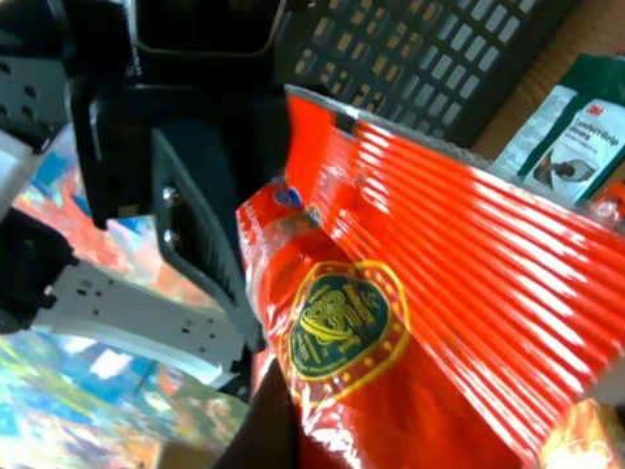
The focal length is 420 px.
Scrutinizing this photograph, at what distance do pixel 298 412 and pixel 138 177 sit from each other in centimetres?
13.3

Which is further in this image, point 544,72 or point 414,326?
point 544,72

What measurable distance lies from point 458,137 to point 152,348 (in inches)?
16.72

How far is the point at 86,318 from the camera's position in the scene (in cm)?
41.4

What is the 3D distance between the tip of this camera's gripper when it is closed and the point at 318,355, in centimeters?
3.0

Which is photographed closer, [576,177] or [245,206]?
[245,206]

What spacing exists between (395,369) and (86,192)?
14.9 centimetres

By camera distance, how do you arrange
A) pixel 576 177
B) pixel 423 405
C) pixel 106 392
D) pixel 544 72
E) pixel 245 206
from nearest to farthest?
pixel 423 405
pixel 245 206
pixel 576 177
pixel 544 72
pixel 106 392

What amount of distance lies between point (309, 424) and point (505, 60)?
1.698 ft

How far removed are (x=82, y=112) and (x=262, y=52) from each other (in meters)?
0.065

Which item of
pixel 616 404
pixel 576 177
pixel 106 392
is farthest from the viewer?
pixel 106 392

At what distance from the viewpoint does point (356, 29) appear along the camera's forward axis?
0.430 m

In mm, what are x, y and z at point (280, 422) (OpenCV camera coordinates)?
(-5, 28, 63)

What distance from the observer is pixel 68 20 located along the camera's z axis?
20.3 cm

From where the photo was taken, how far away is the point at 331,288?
0.078 m

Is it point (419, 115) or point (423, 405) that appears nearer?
point (423, 405)

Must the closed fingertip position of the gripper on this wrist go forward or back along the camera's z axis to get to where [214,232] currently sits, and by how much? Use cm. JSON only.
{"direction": "forward", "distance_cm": 3.9}

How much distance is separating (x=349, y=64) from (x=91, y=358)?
4.023ft

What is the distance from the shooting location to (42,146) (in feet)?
0.856

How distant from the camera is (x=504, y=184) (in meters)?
0.059

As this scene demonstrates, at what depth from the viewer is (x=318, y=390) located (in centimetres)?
6.6

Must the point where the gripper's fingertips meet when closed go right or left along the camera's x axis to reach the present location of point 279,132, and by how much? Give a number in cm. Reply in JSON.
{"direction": "left", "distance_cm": 1.9}

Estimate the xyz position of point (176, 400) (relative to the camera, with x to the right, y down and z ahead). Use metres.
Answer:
(-0.446, 0.549, 1.431)

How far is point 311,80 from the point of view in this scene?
1.481 feet

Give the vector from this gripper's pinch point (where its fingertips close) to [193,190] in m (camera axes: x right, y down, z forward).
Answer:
(-0.044, -0.048, 0.042)

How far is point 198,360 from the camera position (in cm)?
45.7

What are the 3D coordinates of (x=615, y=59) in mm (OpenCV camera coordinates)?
(275, -159, 360)
